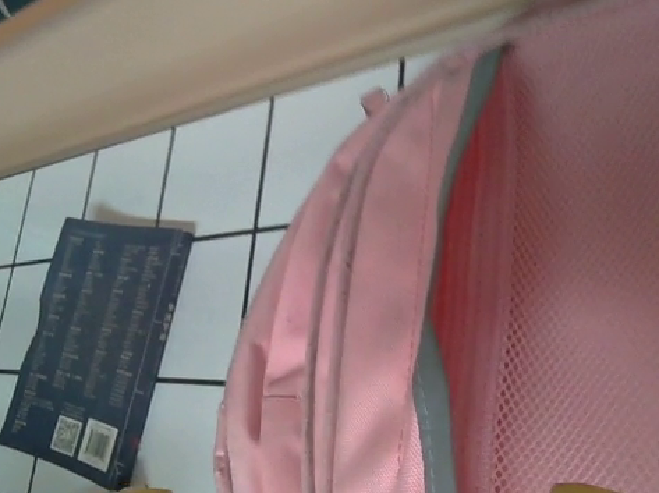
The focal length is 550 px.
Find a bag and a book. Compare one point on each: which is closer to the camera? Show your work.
Bag: at (527, 288), depth ≈ 14.4 cm
Book: at (81, 397), depth ≈ 39.8 cm
Comparison: 14.4 < 39.8
Closer: bag
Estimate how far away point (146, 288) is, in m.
0.392
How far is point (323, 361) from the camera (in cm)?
20.2
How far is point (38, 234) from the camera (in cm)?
50.3
